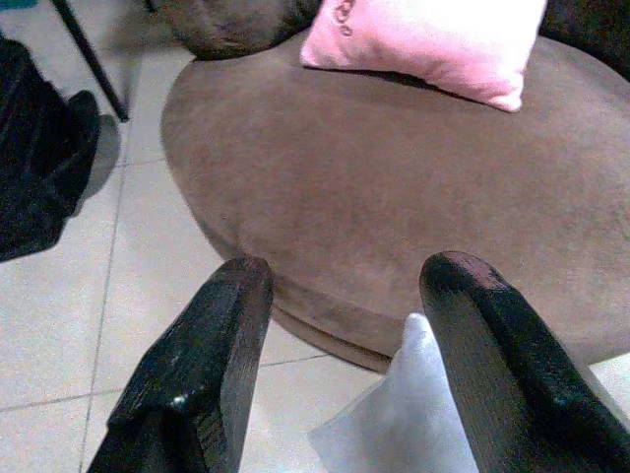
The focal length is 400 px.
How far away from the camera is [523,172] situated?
1.431 ft

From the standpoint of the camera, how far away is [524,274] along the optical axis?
1.287ft

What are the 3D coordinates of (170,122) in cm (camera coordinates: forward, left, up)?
(55.9, 20.5, 16.1)

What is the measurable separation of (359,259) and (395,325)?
8.2 centimetres

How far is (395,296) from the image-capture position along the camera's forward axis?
1.338 ft

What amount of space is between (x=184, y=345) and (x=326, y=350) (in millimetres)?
677

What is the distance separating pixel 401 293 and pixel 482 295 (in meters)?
0.336

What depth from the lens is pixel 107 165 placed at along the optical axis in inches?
40.67

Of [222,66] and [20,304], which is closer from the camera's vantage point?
[222,66]

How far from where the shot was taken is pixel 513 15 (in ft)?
1.467

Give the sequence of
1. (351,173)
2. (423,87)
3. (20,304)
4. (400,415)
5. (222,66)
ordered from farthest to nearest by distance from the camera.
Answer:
(20,304)
(222,66)
(423,87)
(351,173)
(400,415)

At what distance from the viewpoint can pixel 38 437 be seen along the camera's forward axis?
0.694 m

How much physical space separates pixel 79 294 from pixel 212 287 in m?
0.907

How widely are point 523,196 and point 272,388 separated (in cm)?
51.8

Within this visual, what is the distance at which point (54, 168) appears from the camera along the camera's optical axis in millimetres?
900

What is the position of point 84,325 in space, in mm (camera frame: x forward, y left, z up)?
(801, 468, -174)

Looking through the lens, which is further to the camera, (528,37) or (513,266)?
(528,37)

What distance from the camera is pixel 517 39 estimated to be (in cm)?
45.4

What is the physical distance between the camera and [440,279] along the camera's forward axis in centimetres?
9.4

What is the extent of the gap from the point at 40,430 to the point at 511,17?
0.942 meters

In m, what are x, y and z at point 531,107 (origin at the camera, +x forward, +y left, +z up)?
(0.496, -0.263, 0.161)

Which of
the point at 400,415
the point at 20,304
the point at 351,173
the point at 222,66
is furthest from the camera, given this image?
the point at 20,304
